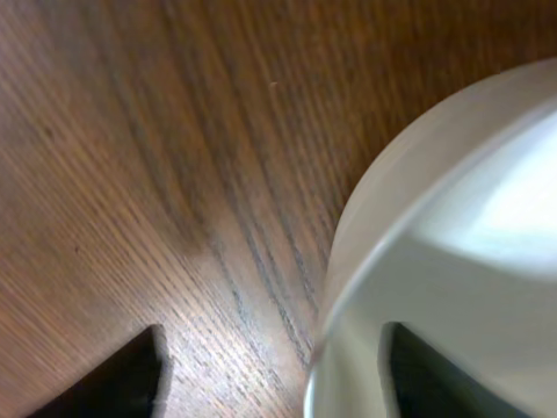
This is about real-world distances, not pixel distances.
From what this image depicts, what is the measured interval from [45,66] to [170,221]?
0.151ft

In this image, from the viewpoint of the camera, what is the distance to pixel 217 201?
0.328 feet

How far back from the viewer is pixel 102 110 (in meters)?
0.089

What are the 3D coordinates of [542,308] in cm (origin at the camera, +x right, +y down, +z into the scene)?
(7.6, 2.9, 10.7)

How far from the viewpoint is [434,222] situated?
0.093 m

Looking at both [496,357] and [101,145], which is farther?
[496,357]

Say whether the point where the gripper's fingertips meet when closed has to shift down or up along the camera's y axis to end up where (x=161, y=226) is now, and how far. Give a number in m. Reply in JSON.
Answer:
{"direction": "up", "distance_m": 0.029}

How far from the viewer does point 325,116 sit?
0.090 metres

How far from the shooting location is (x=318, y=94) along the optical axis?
0.088 metres

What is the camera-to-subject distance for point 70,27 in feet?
0.267

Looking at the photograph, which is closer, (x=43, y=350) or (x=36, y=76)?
(x=36, y=76)

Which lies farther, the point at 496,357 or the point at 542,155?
the point at 496,357

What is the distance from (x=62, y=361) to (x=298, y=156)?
0.350ft

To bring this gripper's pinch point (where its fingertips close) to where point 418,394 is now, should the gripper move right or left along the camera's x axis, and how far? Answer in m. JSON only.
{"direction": "right", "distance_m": 0.028}

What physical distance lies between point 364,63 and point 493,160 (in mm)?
37

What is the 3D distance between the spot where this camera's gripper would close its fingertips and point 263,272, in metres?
0.022

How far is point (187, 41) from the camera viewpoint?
0.271 ft

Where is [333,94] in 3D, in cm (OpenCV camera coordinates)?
(1.3, -2.7, 8.8)

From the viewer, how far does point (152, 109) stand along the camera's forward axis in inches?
3.51

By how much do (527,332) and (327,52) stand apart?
100 millimetres

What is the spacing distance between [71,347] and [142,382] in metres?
0.063

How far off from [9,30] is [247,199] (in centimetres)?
6.5

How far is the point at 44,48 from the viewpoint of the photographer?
8.3 centimetres

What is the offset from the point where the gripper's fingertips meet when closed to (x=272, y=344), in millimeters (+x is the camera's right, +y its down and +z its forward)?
(-1, 10, 28)

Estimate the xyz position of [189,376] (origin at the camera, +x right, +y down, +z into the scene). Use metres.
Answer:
(-0.031, 0.058, 0.130)
